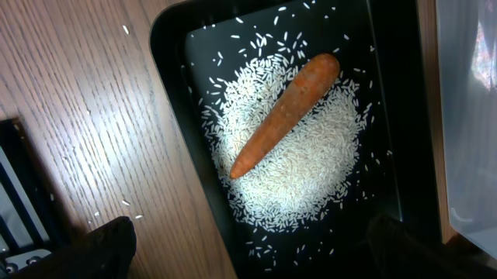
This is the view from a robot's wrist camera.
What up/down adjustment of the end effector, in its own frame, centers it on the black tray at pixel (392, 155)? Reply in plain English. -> The gripper's vertical error to the black tray at pixel (392, 155), expressed in its own frame, is 5.0 centimetres down.
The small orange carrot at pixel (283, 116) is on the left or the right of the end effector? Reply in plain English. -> The small orange carrot at pixel (283, 116) lies to the gripper's right.
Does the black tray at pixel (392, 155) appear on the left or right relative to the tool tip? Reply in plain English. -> With respect to the fingers, the black tray at pixel (392, 155) is located on the right.
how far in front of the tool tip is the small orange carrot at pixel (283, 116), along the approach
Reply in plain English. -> The along-axis distance from the fingertips to the small orange carrot at pixel (283, 116) works out to 11.7 centimetres.
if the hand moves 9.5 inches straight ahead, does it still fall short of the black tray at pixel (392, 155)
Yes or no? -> no
